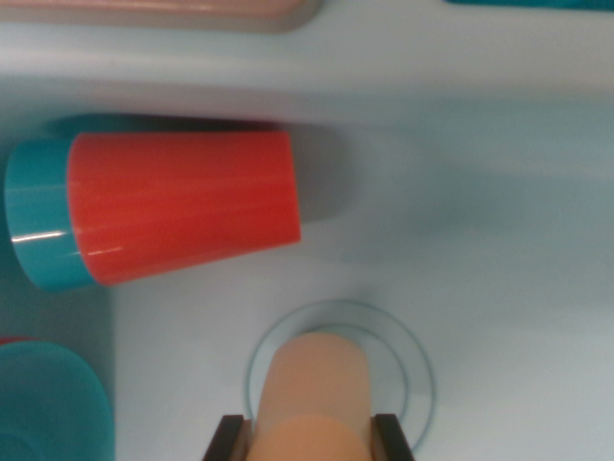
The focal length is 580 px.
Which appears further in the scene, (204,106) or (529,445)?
(529,445)

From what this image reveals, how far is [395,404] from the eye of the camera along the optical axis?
187mm

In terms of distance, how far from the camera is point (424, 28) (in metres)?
0.111

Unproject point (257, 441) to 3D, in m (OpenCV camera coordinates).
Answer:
(-0.011, 0.043, 0.125)

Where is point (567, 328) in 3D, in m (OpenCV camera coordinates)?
(0.078, 0.028, 0.180)

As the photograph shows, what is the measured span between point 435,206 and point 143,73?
96 mm

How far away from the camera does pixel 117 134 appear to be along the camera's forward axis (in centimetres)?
15.1

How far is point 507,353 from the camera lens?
18.2cm

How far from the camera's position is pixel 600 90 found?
0.113 meters

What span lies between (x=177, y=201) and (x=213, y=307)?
5.1cm

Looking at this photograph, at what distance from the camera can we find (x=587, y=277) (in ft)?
0.585

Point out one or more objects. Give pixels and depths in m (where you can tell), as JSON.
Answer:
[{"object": "teal bowl", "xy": [47, 408], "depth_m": 0.159}, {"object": "round drain ring", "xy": [422, 369]}, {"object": "teal band", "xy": [44, 215]}, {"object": "pale blue sink floor", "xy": [500, 288], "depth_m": 0.180}, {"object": "sink wall", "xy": [403, 71], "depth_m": 0.113}, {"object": "pink tray", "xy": [163, 12]}]

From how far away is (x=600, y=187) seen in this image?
0.573 ft

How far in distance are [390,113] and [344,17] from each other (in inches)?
1.32

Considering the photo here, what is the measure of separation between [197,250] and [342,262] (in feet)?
0.165

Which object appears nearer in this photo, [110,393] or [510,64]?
[510,64]

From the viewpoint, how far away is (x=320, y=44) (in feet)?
0.366

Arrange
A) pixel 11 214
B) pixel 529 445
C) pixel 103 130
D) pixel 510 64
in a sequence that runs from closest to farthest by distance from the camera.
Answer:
pixel 510 64 < pixel 11 214 < pixel 103 130 < pixel 529 445
